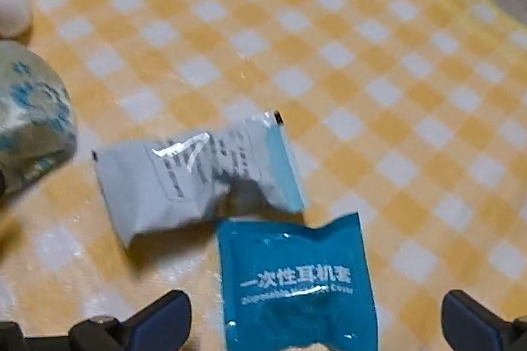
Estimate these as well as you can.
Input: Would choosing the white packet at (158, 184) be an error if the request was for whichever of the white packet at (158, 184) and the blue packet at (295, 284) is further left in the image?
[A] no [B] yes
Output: A
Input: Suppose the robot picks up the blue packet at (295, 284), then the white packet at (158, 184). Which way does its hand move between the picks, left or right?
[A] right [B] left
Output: B
